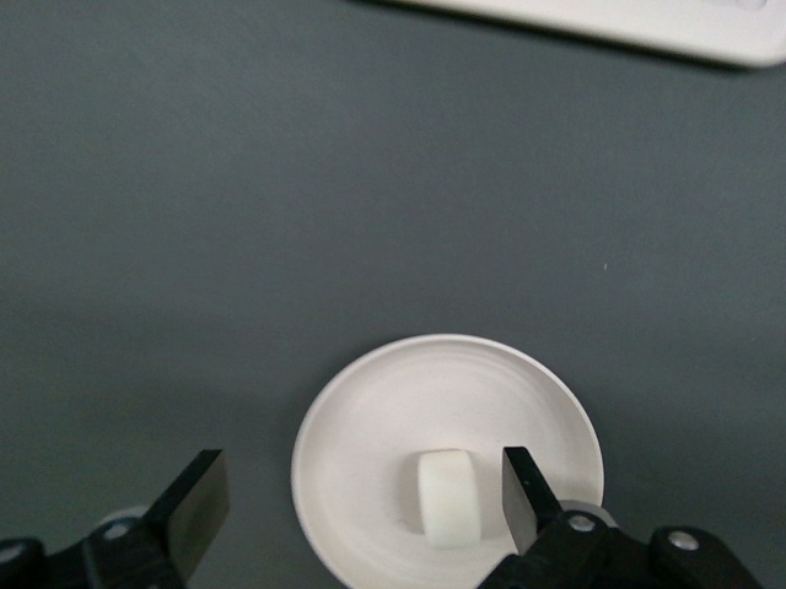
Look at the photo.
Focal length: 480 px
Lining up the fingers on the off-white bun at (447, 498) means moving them 4 centimetres to the right and 8 centimetres down.
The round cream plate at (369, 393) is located 15 centimetres from the end effector's fingertips.
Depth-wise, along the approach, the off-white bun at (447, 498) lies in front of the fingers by 14 centimetres.
